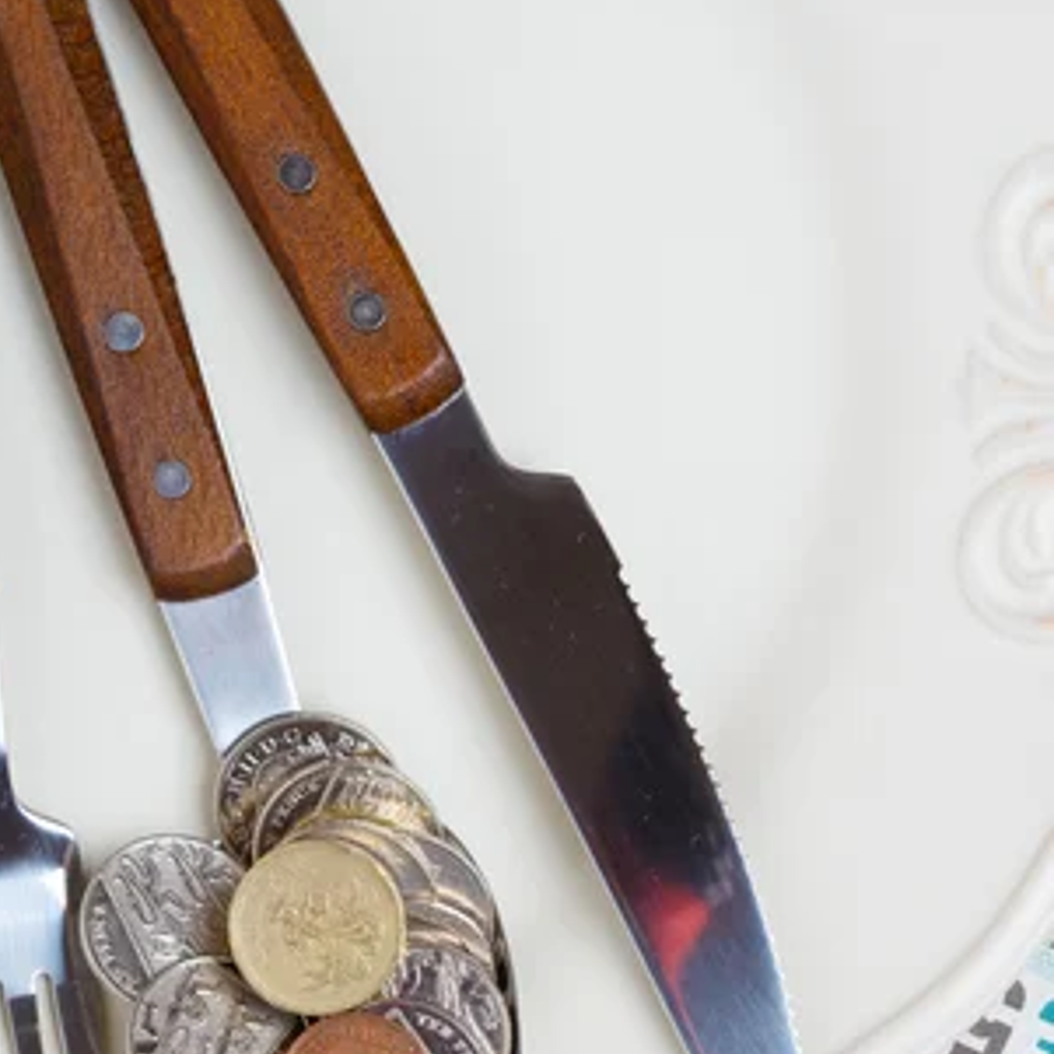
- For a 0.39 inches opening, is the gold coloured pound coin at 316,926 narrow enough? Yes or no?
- No.
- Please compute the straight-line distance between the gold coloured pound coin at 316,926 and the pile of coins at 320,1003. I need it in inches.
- 0.4 inches.
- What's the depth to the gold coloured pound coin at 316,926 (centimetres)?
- 43.3 centimetres.
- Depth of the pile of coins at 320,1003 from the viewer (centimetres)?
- 43.6 centimetres.
